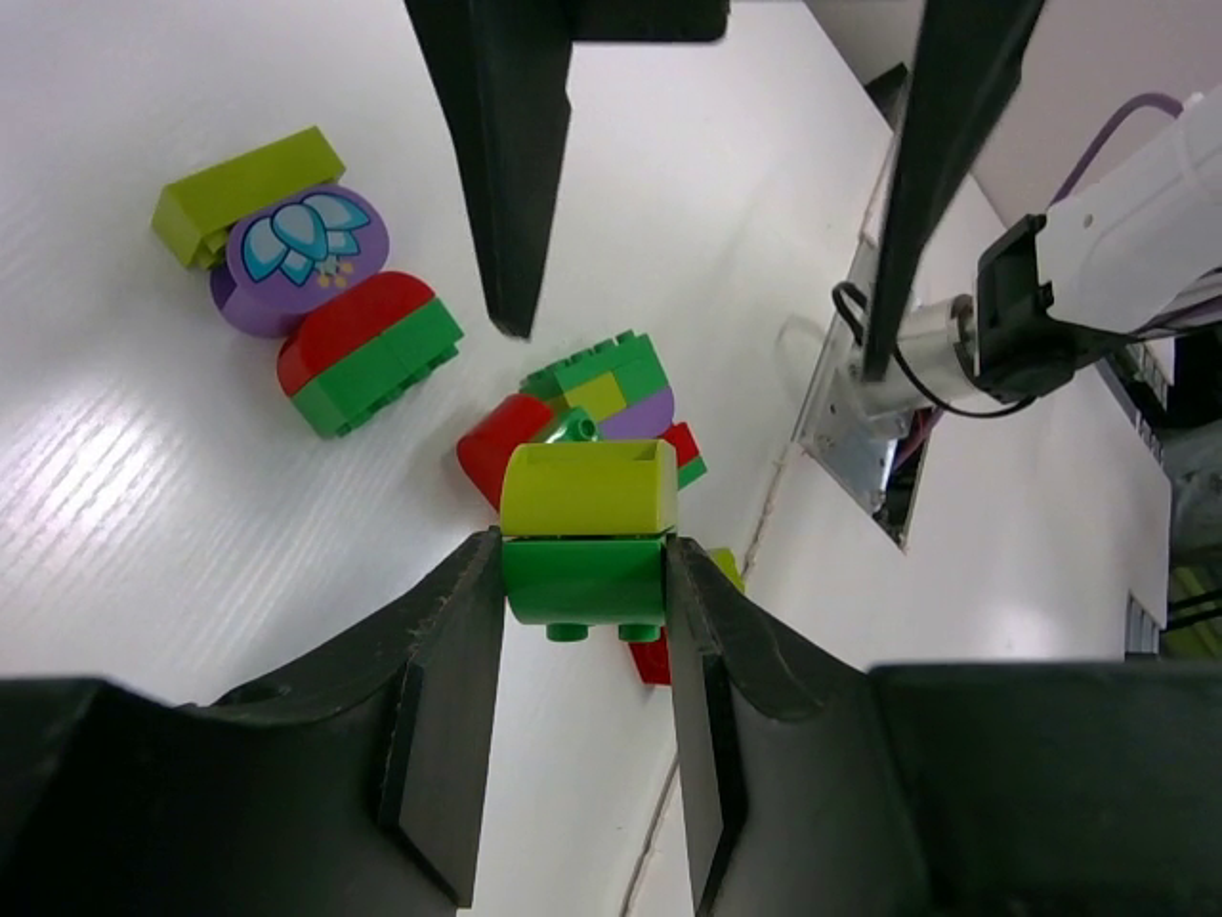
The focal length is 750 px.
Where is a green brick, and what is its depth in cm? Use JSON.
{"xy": [566, 583], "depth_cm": 14.7}
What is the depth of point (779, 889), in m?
0.060
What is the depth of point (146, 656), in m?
0.244
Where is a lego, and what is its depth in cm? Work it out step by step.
Position in the image: (197, 211)
Endpoints: (164, 244), (322, 133)
Span in pixels = √((322 - 164)² + (244 - 133)²) = 193 px
Real span ≈ 7.0 cm
Distance = focal length × real span / span in pixels = 750 × 7.0 / 193 = 27.2 cm
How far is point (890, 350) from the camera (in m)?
0.144
